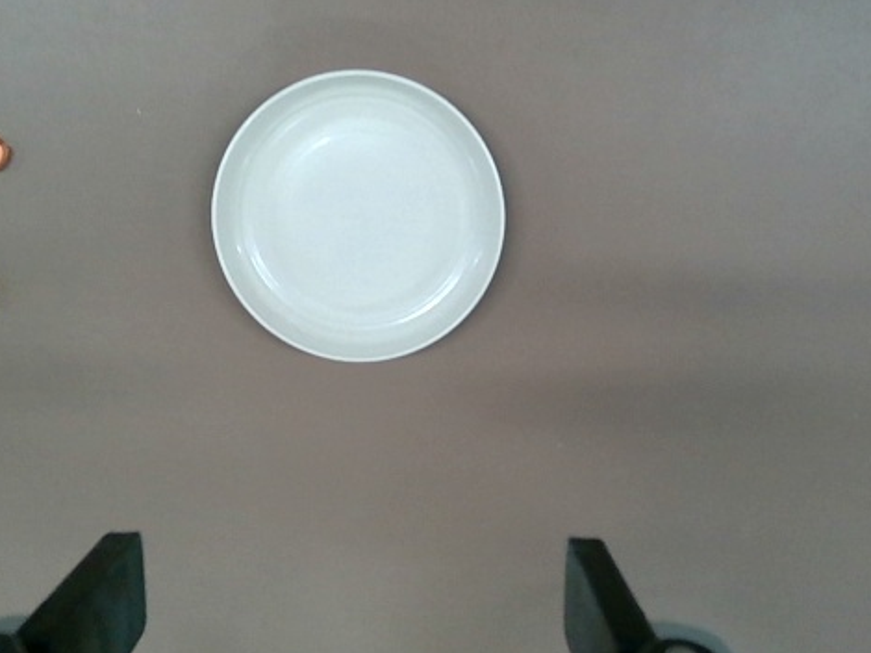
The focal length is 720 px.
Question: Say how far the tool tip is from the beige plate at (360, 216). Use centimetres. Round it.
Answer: approx. 36 cm

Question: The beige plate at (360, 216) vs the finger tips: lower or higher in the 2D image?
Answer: higher

